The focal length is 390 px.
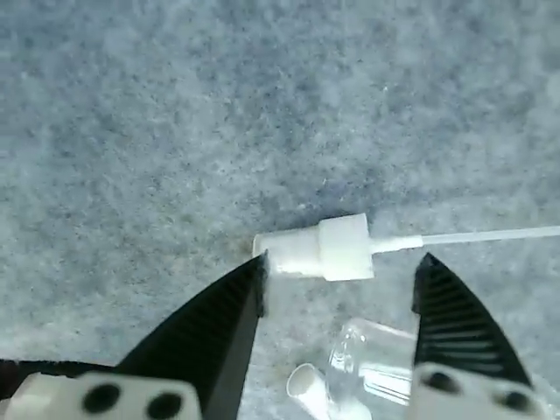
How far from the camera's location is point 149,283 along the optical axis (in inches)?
6.77

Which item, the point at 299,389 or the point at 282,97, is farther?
the point at 299,389

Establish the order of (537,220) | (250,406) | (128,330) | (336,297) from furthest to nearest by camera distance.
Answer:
(250,406)
(128,330)
(336,297)
(537,220)

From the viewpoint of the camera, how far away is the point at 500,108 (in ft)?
0.393

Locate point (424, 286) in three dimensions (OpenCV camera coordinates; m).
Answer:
(0.040, 0.021, 0.109)

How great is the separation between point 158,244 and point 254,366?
0.262ft

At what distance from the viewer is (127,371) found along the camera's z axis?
8.3cm

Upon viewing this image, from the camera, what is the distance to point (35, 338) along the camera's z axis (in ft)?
0.648

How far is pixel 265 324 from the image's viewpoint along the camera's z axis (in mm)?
178

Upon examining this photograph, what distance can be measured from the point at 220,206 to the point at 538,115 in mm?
108

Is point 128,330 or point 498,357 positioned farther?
point 128,330

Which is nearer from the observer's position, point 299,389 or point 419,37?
point 419,37

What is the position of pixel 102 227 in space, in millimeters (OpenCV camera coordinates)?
(-71, 7, 159)

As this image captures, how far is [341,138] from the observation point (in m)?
0.130

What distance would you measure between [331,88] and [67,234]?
12.1 cm

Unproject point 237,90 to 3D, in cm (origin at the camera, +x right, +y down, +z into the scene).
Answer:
(-1.3, -3.8, 12.5)

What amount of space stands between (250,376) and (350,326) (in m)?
0.061

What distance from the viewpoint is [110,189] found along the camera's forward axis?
0.491 feet

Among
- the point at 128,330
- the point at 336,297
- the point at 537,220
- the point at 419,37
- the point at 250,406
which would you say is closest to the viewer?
the point at 419,37

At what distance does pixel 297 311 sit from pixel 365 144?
8.0 centimetres

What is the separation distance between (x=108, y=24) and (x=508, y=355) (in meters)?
0.136

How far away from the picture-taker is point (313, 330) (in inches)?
6.96

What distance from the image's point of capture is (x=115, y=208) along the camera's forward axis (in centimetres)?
15.4
